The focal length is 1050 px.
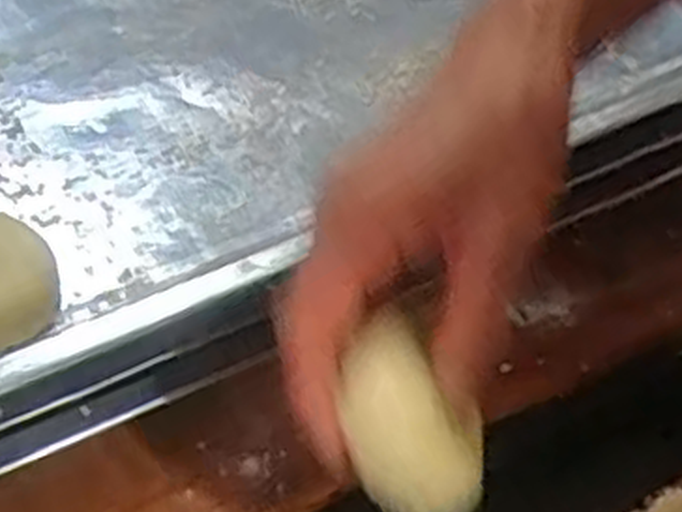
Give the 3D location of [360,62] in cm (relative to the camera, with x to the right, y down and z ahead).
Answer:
(0.9, -9.4, 51.8)

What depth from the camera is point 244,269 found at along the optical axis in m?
0.378

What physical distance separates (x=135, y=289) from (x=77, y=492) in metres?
0.082

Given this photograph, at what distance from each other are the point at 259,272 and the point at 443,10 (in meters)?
0.224

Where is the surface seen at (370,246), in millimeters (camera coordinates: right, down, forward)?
(8, -3, 307)

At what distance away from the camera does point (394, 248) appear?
1.008 feet

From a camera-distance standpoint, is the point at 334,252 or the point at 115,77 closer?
the point at 334,252

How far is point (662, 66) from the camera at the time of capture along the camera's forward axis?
18.12 inches

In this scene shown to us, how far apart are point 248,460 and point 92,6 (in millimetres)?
256

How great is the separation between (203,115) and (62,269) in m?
0.116

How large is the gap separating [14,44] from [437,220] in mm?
291

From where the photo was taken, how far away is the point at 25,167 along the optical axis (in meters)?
0.451

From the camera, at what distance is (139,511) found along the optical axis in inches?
16.09

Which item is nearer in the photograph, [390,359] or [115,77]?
[390,359]

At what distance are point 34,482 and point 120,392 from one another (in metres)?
0.055

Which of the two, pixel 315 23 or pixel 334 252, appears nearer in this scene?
pixel 334 252

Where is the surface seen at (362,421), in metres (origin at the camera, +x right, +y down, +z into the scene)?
(0.005, 0.046, 0.306)

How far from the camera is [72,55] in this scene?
50.6 centimetres

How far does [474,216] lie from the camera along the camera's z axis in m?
0.309

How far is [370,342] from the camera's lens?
1.007ft

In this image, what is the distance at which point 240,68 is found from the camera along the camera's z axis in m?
0.512
